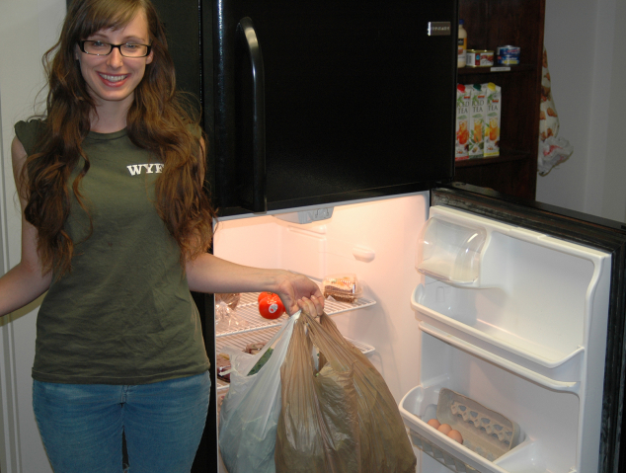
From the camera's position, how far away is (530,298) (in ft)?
4.76

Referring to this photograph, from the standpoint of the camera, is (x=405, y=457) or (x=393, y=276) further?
(x=393, y=276)

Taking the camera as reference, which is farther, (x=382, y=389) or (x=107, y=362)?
(x=382, y=389)

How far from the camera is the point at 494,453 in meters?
1.58

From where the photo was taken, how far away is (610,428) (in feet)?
4.20

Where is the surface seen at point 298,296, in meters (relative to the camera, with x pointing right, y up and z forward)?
(-0.03, -0.13, 1.42)

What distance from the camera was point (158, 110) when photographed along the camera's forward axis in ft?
3.95

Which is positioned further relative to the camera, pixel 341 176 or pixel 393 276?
pixel 393 276

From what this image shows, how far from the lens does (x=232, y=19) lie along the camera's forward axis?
124 cm

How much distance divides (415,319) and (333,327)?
38 centimetres

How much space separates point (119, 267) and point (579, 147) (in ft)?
9.61

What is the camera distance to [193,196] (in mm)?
1208

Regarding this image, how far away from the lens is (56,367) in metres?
1.13

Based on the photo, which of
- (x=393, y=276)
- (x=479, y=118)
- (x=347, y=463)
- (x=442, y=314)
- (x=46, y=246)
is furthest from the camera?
(x=479, y=118)

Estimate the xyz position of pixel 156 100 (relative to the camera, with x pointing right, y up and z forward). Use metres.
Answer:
(-0.30, 0.26, 1.21)

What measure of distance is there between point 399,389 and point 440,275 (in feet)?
1.75

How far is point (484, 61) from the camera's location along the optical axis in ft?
8.28

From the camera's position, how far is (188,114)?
128cm

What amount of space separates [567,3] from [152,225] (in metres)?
2.87

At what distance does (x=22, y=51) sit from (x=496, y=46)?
204 cm

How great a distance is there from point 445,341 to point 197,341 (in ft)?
2.00

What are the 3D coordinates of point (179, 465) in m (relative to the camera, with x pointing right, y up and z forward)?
(-0.26, -0.45, 1.24)

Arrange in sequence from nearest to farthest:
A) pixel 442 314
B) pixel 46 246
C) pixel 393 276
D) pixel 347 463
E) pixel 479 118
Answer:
pixel 46 246, pixel 347 463, pixel 442 314, pixel 393 276, pixel 479 118
